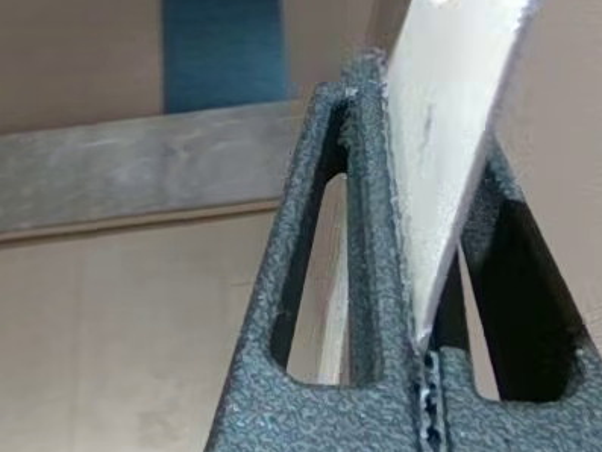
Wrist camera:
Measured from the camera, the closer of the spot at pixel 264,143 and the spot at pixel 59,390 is the spot at pixel 59,390.
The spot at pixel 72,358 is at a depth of 1.33 m.
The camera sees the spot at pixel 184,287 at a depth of 1.39 m.
